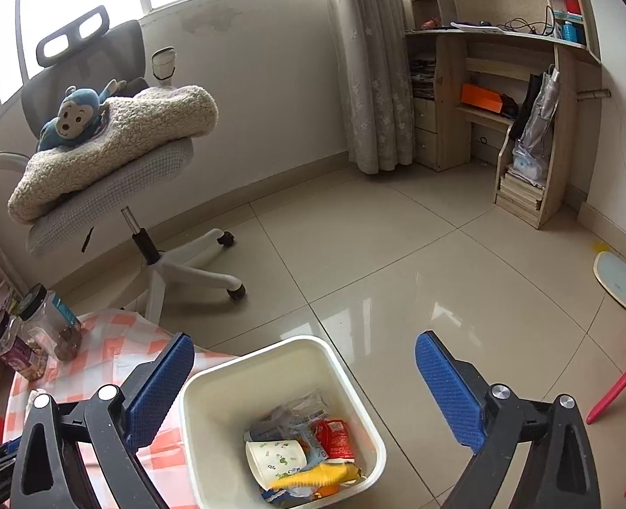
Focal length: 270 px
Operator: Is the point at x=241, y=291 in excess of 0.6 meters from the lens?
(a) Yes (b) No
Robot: (a)
